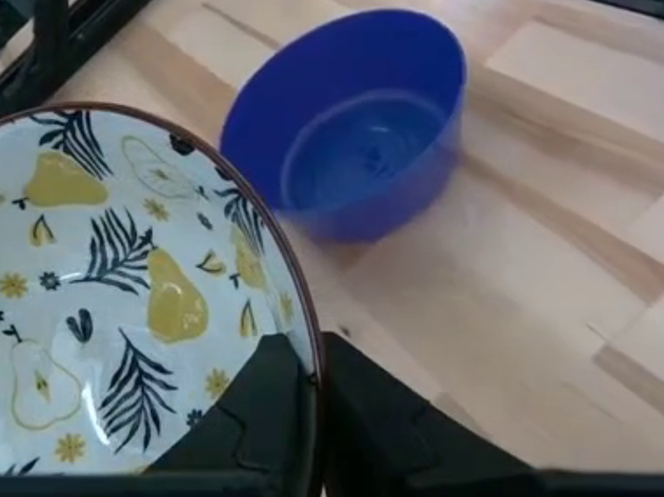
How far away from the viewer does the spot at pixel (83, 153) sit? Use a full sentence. Measured from the camera, the spot at pixel (83, 153) is 13.0 centimeters away.
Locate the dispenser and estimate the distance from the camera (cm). I can't find the dispenser in this picture.
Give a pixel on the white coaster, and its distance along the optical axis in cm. I don't see any white coaster in this image.
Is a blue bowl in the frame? Yes.
